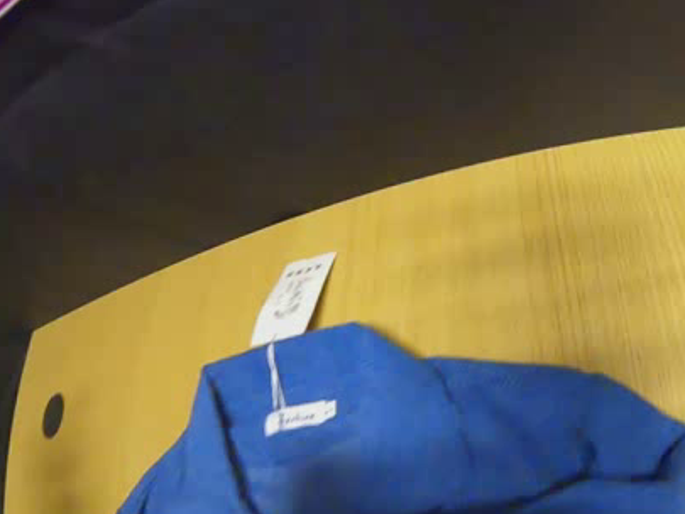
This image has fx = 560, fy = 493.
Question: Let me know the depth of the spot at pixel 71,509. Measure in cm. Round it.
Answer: Around 46 centimetres.

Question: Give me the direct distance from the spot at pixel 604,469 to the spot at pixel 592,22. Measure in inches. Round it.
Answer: Around 10 inches.

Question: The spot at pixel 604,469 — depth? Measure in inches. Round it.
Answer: Around 8 inches.

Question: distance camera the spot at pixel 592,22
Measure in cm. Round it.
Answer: Around 25 centimetres.

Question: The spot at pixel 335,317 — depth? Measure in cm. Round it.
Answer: Around 37 centimetres.

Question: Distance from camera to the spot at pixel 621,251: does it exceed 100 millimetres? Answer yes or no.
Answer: Yes.

